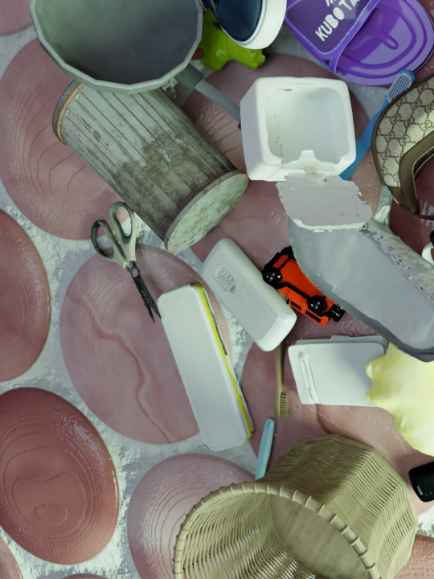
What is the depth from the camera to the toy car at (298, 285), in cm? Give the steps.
Edges: (277, 252), (336, 322)
Physical size parallel to the image plane ≈ 10.1 cm
Size in the image = √((336 − 277)² + (322 − 252)²) = 92 px
Focal length ≈ 740 px
Distance from the camera = focal length × physical size / size in the image = 740 × 10.1 / 92 = 81.2 cm
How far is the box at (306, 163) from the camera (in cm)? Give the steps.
Edges: (309, 78), (309, 230)
Physical size parallel to the image plane ≈ 15.3 cm
Size in the image = 230 − 78 = 152 px
Distance from the camera = focal length × physical size / size in the image = 740 × 15.3 / 152 = 74.5 cm
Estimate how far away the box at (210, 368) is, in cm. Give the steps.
Edges: (177, 288), (233, 447)
Physical size parallel to the image plane ≈ 20.9 cm
Size in the image = √((233 − 177)² + (447 − 288)²) = 169 px
Distance from the camera = focal length × physical size / size in the image = 740 × 20.9 / 169 = 91.5 cm
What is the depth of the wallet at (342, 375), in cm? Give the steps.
Edges: (287, 353), (385, 353)
Physical size parallel to the image plane ≈ 11.0 cm
Size in the image = 385 − 287 = 98 px
Distance from the camera = focal length × physical size / size in the image = 740 × 11.0 / 98 = 83.1 cm
